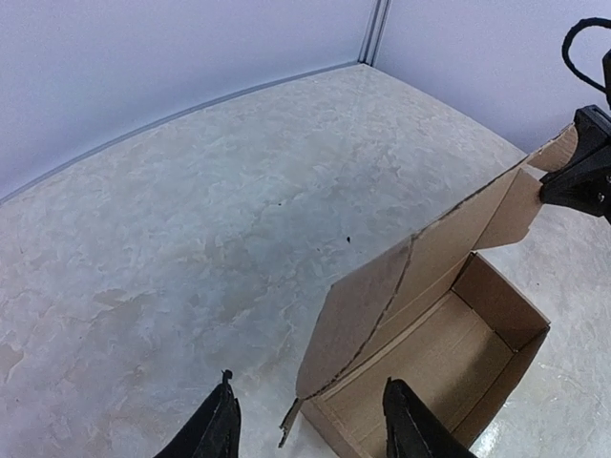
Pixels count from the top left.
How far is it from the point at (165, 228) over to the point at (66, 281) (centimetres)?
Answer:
Approximately 10.6cm
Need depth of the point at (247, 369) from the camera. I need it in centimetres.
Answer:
Approximately 22.2cm
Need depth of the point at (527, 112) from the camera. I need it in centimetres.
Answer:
Approximately 55.5cm
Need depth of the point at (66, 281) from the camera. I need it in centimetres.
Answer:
Approximately 23.7cm
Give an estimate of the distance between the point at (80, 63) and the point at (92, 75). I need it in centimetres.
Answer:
Approximately 2.4cm
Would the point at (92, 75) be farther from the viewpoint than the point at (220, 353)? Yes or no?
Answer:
Yes
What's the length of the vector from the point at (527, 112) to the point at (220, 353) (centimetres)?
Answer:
Approximately 69.0cm
